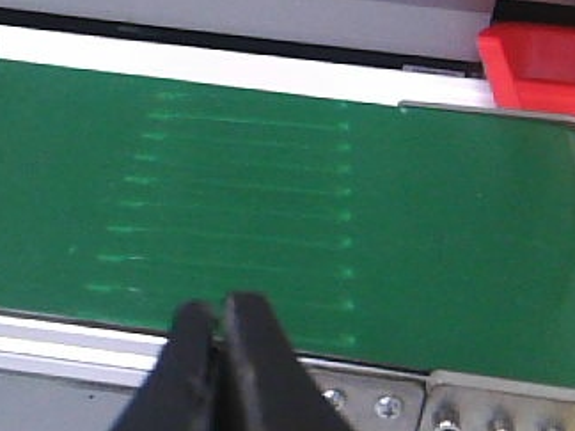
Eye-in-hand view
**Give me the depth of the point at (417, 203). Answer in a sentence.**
The point at (417, 203) lies at roughly 12.4 in from the camera.

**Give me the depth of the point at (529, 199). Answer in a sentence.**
The point at (529, 199) lies at roughly 12.8 in from the camera.

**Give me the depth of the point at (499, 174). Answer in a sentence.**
The point at (499, 174) lies at roughly 13.2 in from the camera.

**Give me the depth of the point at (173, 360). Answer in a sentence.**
The point at (173, 360) lies at roughly 3.8 in from the camera.

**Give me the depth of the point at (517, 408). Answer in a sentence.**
The point at (517, 408) lies at roughly 9.8 in from the camera.

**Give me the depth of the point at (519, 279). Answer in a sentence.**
The point at (519, 279) lies at roughly 11.3 in from the camera.

